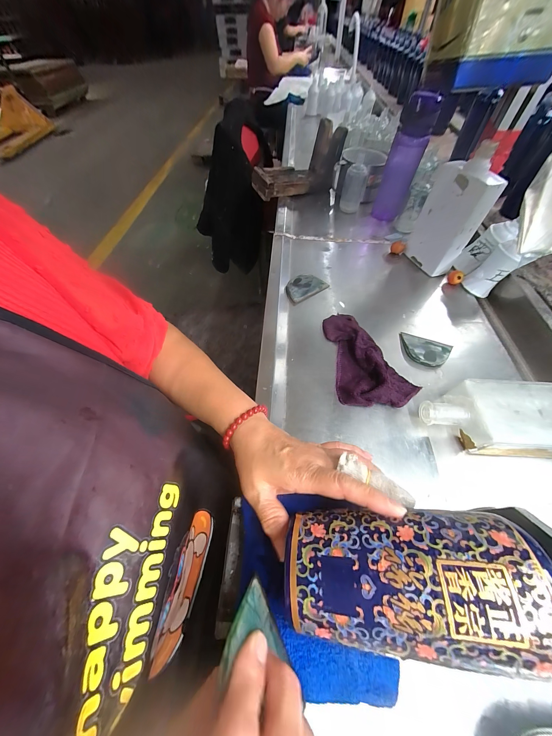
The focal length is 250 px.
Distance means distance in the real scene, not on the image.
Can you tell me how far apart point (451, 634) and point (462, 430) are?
25.2 cm

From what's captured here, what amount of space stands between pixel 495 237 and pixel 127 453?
70.6 centimetres

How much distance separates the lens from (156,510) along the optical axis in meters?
0.19

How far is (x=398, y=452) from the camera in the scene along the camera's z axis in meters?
0.32

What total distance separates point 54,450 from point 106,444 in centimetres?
2.9

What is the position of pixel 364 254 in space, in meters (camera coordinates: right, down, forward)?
(0.211, -0.271, 0.594)

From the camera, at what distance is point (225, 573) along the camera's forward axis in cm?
24.0

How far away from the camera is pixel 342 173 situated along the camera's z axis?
689 millimetres

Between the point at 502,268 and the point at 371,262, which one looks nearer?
the point at 502,268

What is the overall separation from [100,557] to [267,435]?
147 millimetres

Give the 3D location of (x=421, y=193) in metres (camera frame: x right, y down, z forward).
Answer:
(0.351, -0.420, 0.596)

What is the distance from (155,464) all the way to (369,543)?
167mm

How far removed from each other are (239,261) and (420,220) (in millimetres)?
914

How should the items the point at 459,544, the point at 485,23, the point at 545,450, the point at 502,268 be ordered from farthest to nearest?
the point at 502,268
the point at 485,23
the point at 545,450
the point at 459,544

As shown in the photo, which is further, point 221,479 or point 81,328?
point 221,479

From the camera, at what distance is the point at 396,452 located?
1.060 ft

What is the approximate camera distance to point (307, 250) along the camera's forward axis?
0.61m

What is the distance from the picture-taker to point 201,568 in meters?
0.27

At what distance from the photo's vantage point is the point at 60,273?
0.18 m

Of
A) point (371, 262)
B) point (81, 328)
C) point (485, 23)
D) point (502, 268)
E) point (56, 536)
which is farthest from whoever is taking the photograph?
point (371, 262)

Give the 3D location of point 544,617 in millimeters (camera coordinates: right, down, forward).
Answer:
(143, 133, 132)

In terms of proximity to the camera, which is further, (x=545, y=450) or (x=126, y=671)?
(x=545, y=450)

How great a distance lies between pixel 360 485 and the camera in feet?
0.65
